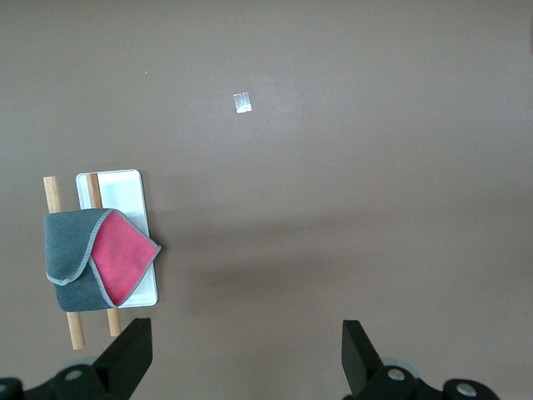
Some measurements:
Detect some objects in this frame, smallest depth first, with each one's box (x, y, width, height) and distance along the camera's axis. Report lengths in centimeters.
1. wooden stick: [43, 176, 42, 174], 41.8 cm
2. gray and pink cloth: [44, 208, 117, 104], 44.1 cm
3. wooden stick: [87, 173, 35, 164], 47.2 cm
4. silver tape piece: [233, 92, 19, 21], 53.1 cm
5. white rectangular tray: [76, 169, 81, 139], 54.4 cm

